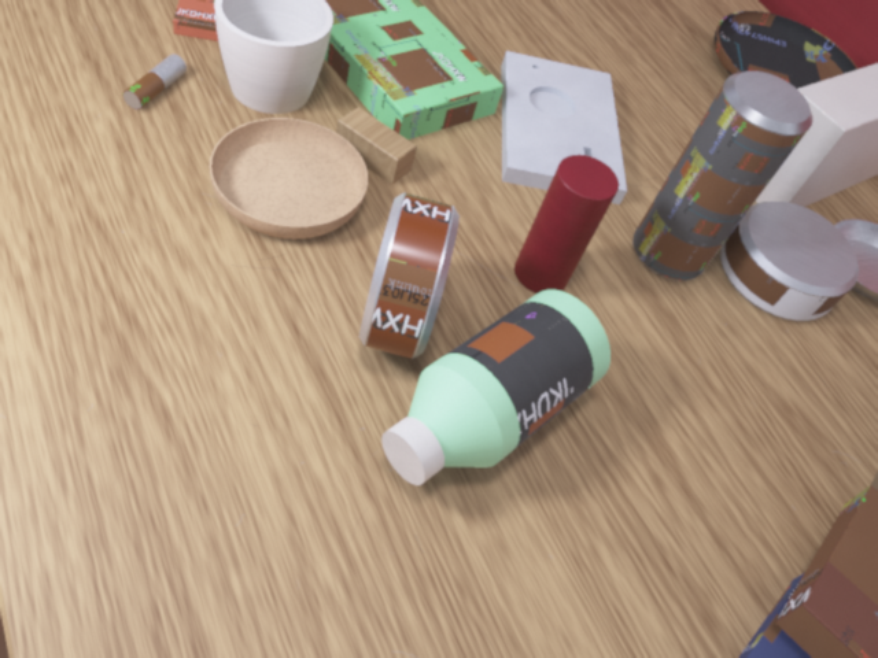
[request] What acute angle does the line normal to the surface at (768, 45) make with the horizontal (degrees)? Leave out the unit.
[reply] 90
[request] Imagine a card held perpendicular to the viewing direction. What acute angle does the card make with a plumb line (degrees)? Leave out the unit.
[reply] 52
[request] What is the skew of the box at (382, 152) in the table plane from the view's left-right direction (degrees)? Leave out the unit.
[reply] 36
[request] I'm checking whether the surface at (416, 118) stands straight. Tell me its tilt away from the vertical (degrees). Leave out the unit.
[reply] 1
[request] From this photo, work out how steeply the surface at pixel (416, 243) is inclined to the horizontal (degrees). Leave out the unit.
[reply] 19
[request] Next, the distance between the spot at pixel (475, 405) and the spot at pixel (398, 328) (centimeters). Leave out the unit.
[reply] 6
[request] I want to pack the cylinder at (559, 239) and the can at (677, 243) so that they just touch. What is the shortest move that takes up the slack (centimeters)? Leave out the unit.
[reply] 6
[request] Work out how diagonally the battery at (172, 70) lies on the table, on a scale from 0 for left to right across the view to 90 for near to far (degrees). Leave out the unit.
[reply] 66
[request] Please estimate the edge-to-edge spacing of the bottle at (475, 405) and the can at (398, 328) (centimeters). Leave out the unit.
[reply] 1
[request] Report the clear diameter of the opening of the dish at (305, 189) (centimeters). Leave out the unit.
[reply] 9
